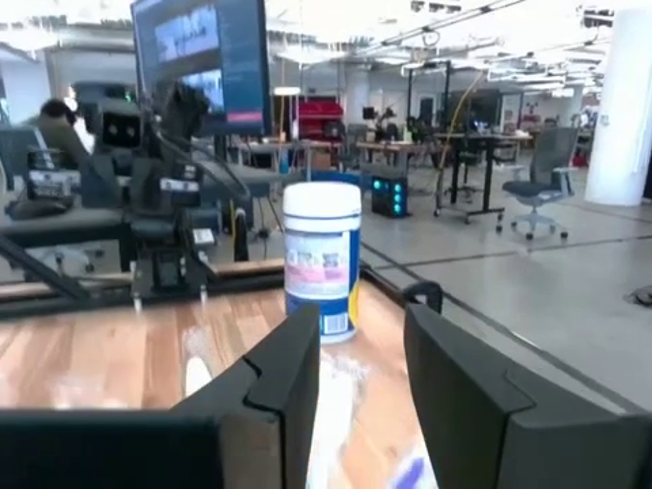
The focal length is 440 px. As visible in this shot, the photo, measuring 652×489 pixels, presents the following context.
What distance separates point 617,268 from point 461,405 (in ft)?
14.502

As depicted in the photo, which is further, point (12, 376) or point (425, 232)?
point (425, 232)

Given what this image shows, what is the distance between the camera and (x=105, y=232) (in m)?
1.078

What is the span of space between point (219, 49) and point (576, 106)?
599.4cm

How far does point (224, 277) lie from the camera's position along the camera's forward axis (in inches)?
32.92

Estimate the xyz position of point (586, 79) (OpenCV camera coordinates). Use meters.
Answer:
(3.357, -2.129, 5.713)

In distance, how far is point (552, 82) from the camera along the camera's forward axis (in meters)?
5.721

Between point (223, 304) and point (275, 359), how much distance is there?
694mm

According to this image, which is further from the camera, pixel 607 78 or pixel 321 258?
pixel 607 78

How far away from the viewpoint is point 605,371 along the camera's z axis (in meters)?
2.221

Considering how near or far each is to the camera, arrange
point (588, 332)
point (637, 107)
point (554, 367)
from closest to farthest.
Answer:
point (554, 367) < point (588, 332) < point (637, 107)

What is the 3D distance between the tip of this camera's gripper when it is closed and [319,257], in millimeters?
470

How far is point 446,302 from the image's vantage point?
120.03 inches

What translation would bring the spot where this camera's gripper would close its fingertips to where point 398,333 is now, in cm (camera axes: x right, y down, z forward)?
(9.8, 11.3, 54.6)

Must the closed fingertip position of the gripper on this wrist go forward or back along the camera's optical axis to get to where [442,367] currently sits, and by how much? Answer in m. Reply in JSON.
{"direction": "back", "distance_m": 0.030}

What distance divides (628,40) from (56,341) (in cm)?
650.7

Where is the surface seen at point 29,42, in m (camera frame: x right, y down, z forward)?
(-3.081, -2.094, 4.515)

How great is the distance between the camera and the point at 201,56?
119.9 centimetres

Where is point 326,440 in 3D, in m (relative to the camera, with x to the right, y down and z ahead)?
(0.001, 0.193, 0.433)

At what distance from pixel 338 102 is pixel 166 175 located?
216.20 inches

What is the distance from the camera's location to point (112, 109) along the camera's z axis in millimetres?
474

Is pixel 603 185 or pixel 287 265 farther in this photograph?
pixel 603 185

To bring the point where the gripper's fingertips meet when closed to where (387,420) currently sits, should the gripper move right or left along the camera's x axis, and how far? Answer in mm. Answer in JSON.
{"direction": "right", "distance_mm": 56}

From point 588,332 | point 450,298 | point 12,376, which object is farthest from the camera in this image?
point 450,298

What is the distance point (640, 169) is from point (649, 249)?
1721mm

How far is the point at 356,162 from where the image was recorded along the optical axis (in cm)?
591.5

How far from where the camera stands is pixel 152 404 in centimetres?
48.2
